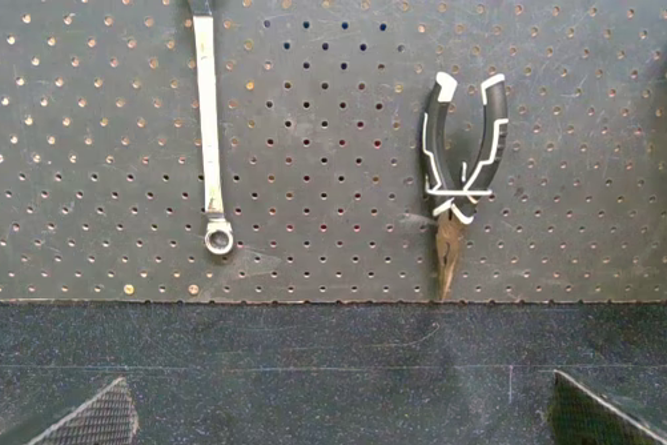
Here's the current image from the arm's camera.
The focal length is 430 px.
Tell me whether the wrench at pixel <209, 120> is left or right of the end effector.
Answer: left
How far left or right of the fingertips is the pliers at pixel <449, 229>? A rough figure will do.
Answer: right 8 cm
remaining TCP advance to the pliers at pixel <449, 229>? A rough figure will do.
Answer: 23 cm
